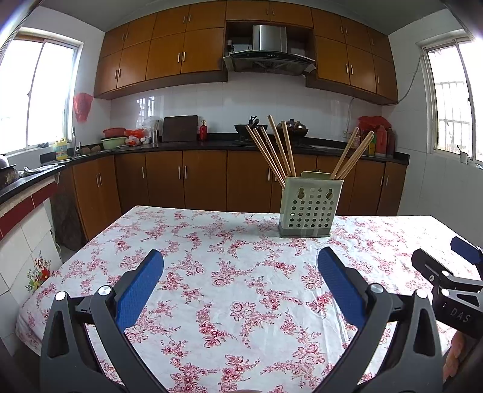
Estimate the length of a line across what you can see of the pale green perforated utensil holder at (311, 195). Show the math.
Physical span ≈ 15.3 cm
Edges: (306, 237), (314, 171)
Span in the image = √((314 - 306)² + (237 - 171)²) = 66 px
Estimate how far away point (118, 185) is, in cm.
157.9
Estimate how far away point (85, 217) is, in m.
1.125
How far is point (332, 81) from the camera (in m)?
1.408
